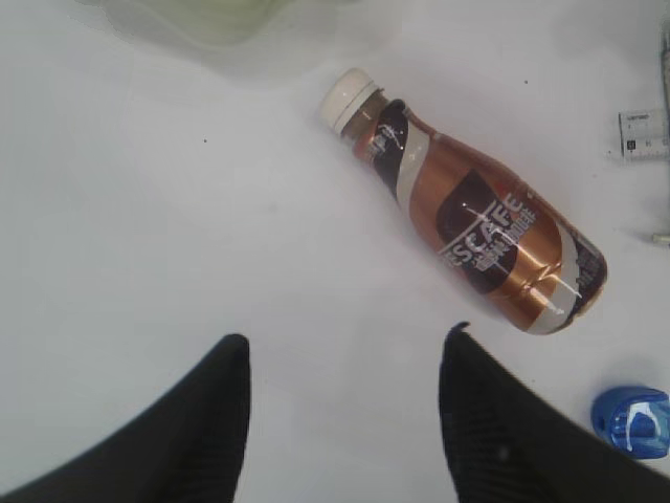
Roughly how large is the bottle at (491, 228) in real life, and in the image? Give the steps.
Actual size ≈ 16.1 cm
Edges: (333, 87), (583, 311)
Size in the image = √((583 - 333)² + (311 - 87)²) = 336 px
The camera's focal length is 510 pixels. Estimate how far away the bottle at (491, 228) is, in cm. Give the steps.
Distance = focal length × actual size / size in the image = 510 × 16.1 / 336 = 24.4 cm
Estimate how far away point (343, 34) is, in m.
0.29
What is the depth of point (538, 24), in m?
0.30
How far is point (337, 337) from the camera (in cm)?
29.4
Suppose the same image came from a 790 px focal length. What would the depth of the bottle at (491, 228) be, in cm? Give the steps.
Distance = focal length × actual size / size in the image = 790 × 16.1 / 336 = 37.9 cm
